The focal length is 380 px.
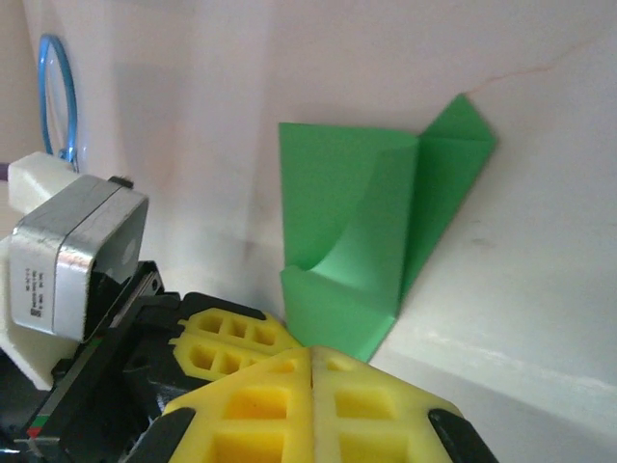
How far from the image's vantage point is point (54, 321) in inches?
4.81

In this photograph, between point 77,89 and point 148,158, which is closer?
point 148,158

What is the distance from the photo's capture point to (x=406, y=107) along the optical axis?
115mm

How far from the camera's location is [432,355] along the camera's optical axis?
0.406 ft

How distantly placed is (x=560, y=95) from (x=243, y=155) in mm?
137

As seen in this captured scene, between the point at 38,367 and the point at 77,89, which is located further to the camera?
the point at 77,89

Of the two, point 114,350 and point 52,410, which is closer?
point 52,410

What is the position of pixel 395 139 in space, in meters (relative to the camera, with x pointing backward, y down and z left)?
(-0.116, -0.028, -0.027)

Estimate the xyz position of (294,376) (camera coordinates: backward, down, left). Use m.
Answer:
(-0.075, 0.029, 0.002)

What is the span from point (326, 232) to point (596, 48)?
0.313 feet

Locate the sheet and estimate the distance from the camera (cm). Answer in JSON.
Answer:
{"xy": [347, 184], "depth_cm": 13.4}

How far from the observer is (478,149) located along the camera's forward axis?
0.10 m

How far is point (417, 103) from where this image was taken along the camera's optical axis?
112 millimetres

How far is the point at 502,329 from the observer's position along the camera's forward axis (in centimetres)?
10.5

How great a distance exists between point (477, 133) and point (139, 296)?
0.15m

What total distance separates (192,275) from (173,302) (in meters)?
0.10

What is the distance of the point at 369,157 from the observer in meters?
0.12

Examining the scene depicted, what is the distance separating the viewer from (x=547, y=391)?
98 millimetres
